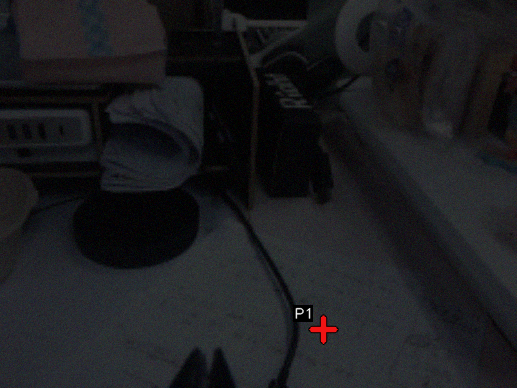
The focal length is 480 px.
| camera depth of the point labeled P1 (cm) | 32 |
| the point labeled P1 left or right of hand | right |
